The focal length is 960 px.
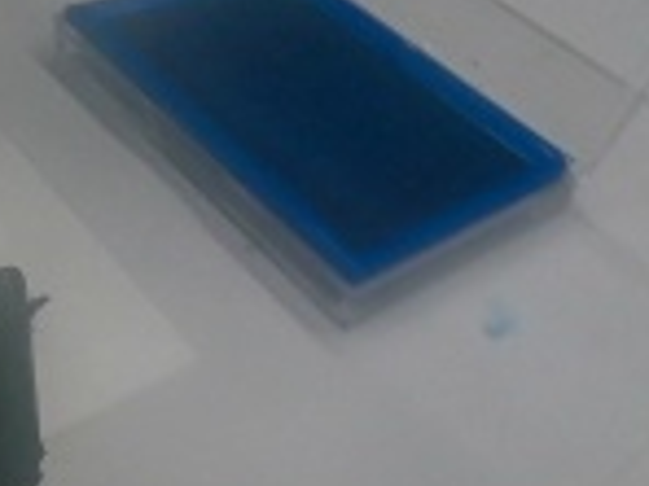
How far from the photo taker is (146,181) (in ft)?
0.852

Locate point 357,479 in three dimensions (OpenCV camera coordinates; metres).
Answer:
(0.007, 0.051, 0.201)

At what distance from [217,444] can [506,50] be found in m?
0.195

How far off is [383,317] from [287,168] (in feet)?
0.154

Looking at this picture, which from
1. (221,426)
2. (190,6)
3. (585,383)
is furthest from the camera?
(190,6)

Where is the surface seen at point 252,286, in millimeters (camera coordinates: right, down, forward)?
(-18, 11, 238)

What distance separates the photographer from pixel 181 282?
0.235 meters

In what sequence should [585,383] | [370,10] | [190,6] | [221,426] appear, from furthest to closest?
[370,10]
[190,6]
[585,383]
[221,426]

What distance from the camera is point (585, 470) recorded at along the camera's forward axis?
0.212m

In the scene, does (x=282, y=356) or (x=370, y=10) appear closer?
(x=282, y=356)

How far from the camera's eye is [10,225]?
240mm

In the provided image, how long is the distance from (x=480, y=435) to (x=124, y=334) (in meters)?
0.085

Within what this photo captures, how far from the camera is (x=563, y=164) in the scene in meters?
0.267

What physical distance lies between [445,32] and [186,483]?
0.668ft

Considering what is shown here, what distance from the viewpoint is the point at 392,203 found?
9.69 inches

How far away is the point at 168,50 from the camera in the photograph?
28.2 centimetres

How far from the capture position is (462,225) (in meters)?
0.245

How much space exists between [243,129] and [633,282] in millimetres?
114

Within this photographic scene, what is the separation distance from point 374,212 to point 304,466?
0.071 metres

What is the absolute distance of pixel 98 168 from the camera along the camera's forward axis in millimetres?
261

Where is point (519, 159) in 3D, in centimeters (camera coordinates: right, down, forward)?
(5.4, -2.3, 26.8)

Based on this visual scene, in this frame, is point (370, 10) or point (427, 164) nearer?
point (427, 164)
